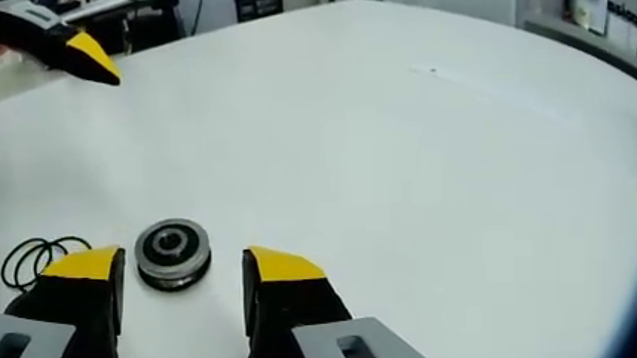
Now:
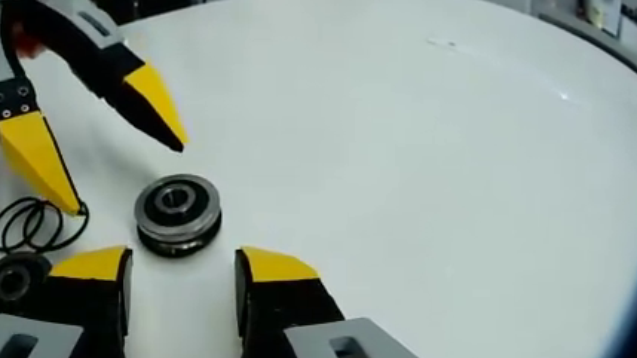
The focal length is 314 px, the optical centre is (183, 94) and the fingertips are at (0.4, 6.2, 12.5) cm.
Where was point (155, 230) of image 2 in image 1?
[153, 269]
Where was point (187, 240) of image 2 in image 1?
[181, 277]
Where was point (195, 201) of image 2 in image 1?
[187, 243]
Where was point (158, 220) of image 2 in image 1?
[155, 260]
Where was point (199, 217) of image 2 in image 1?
[191, 257]
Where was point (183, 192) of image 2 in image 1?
[176, 236]
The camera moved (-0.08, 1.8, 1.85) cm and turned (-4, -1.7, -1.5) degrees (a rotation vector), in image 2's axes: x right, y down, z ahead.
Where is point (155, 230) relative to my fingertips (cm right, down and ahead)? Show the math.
Match in image 1: (153, 269)
Lens distortion: too large to triangulate
Depth: about 13.1 cm
Right of the camera: about -1.3 cm
Down from the camera: about 6.1 cm
From the fingertips = (right, down, depth) - fingertips = (-1.3, 6.1, 13.1) - (0.4, 6.2, 12.5) = (-1.7, -0.1, 0.6) cm
Would closing now pinch that exact spot? maybe
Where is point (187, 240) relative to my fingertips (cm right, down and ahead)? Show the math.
Match in image 1: (181, 277)
Lens distortion: too large to triangulate
Depth: about 12.9 cm
Right of the camera: about 0.2 cm
Down from the camera: about 6.5 cm
From the fingertips = (right, down, depth) - fingertips = (0.2, 6.5, 12.9) - (0.4, 6.2, 12.5) = (-0.2, 0.3, 0.4) cm
Would closing now pinch that exact spot? yes
